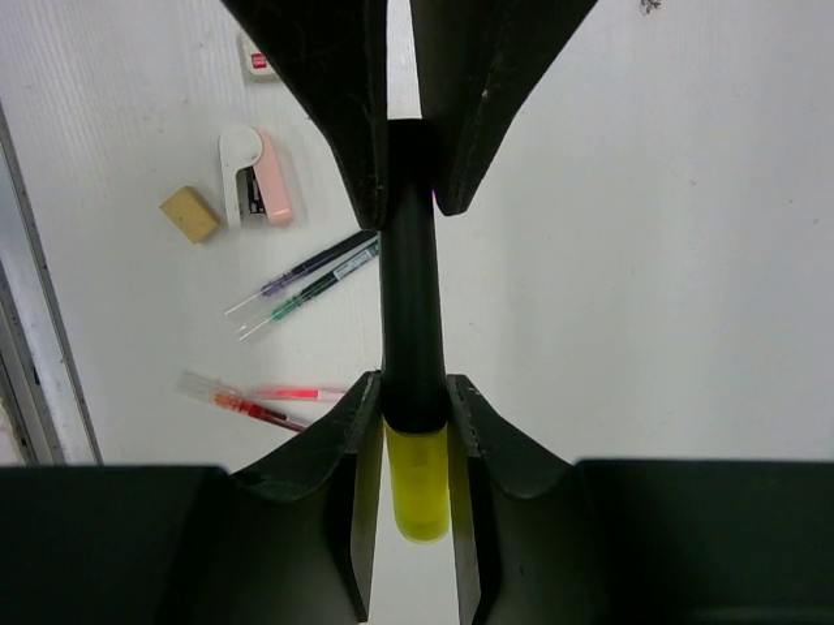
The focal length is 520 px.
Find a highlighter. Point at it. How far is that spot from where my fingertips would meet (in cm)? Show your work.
Where the fingertips would meet: at (412, 382), depth ≈ 14.9 cm
Highlighter: at (415, 396), depth ≈ 12.9 cm
Ahead = object depth − fingertip depth = 12.9 − 14.9 = -2.0 cm
Right of the fingertips ≈ 0.1 cm
Down from the fingertips ≈ 0.1 cm
Distance = √(ahead² + right² + down²) = √((-2.0)² + 0.1² + 0.1²) = 2.0 cm
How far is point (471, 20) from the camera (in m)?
0.073
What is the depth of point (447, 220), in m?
0.378
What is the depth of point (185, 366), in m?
0.369
